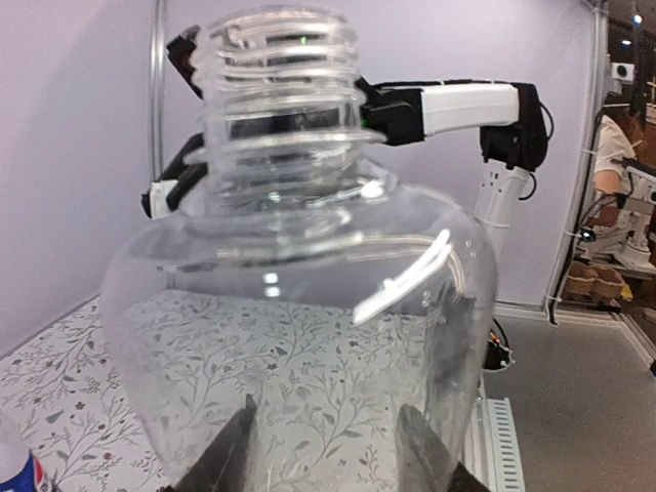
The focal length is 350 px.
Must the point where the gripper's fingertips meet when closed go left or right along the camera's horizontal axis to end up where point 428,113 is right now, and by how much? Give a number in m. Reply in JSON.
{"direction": "right", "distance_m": 0.108}

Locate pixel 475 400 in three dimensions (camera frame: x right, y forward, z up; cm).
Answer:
(22.5, 45.4, -23.8)

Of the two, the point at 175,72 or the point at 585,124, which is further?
the point at 175,72

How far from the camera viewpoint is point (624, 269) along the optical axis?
0.910 metres

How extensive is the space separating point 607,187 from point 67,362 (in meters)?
1.097

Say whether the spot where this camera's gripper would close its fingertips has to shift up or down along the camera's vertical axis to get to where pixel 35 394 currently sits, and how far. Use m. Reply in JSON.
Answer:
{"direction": "down", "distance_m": 0.185}

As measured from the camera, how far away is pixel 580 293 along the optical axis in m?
0.733

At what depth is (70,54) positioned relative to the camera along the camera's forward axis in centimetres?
51.2

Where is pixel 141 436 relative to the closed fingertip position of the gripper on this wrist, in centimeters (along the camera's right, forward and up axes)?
(-23.8, 27.2, -20.2)

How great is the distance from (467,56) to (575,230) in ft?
1.416

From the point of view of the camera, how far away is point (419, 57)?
0.620m

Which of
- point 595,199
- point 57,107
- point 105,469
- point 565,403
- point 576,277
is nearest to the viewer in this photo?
point 105,469

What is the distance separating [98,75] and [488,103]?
75.9cm

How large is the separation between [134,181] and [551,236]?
1.003 meters

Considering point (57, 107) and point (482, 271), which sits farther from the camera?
point (57, 107)

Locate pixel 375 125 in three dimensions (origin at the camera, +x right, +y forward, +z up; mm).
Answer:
(48, 312, 108)

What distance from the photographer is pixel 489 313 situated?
0.504 metres

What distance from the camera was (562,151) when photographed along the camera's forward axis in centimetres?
59.8

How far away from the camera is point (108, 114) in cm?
65.7

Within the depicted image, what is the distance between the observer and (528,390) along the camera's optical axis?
0.474 meters

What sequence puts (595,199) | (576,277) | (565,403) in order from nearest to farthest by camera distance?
(565,403)
(595,199)
(576,277)

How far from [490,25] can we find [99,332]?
97.0 centimetres

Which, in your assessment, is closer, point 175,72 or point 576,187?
point 576,187

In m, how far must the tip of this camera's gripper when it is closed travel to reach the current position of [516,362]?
0.594

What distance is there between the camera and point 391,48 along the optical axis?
62.8cm

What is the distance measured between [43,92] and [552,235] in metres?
1.091

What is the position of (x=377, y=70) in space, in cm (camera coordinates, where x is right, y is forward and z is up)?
(10.9, 65.1, 34.9)
